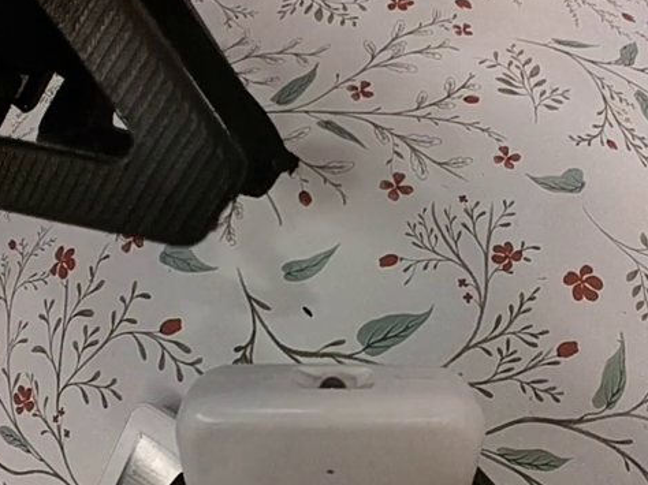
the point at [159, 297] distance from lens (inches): 8.1
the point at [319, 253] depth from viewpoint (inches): 7.9
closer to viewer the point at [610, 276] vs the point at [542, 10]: point at [610, 276]
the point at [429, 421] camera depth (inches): 2.7
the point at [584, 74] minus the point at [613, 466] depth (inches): 3.0
